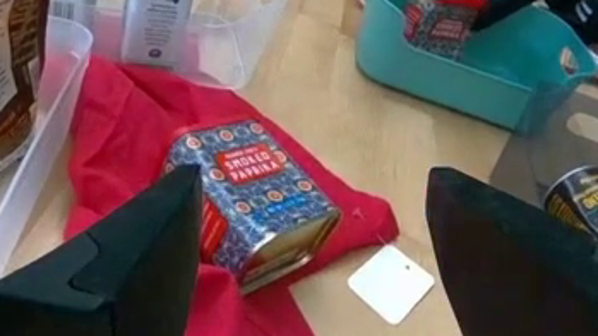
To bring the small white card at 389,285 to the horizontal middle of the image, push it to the left.
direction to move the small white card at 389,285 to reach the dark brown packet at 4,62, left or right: left
